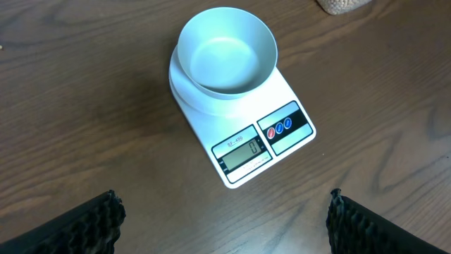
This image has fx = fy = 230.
Q1. Horizontal alignment with the scale @ (252, 128) requires moving which way, left or right?
A1. right

Q2. What's the lateral misalignment of the display @ (249, 149) relative to the jaws? Answer in mm.
A2. 30 right

Q3. How far must the end effector move forward until its tips are level with the display @ (249, 149)? Answer in mm. Digits only.
A3. 194

Q4. What's the forward offset of the scale @ (252, 128) from the fingertips along the tool axis? Answer in mm. Digits only.
A4. 212

